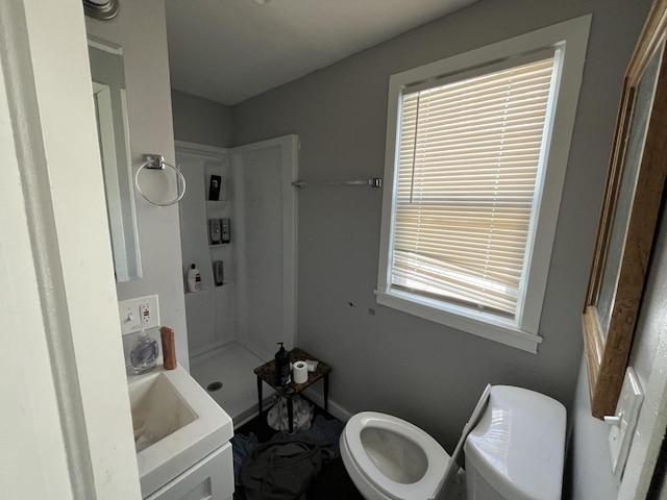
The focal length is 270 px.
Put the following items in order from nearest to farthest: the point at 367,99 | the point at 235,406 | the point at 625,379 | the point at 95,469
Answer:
the point at 95,469 < the point at 625,379 < the point at 367,99 < the point at 235,406

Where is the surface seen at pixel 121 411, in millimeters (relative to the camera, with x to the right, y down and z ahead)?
(-308, 235, 395)

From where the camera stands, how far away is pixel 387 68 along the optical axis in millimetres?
1409

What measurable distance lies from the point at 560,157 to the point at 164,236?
156 centimetres

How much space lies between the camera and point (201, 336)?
2.56 m

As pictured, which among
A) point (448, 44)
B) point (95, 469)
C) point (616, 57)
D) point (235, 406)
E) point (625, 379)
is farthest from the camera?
point (235, 406)

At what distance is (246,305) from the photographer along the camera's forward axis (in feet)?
8.81

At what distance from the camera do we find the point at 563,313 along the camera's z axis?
1043 millimetres

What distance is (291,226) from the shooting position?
6.52 feet

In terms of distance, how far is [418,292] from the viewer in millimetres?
1451

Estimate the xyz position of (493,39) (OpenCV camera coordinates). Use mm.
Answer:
(647, -854, 1101)

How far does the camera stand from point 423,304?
1388 mm

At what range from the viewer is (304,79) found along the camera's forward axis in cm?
179

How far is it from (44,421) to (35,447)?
0.09 ft

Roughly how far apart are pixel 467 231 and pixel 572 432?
819mm

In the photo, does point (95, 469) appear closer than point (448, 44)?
Yes

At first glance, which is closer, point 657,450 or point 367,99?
point 657,450

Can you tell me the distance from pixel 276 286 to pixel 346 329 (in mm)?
805

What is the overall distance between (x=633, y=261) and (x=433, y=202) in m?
0.96

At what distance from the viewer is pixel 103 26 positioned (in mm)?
930

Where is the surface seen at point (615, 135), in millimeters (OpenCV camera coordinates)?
(831, -337, 802)

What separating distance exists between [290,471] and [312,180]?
166cm
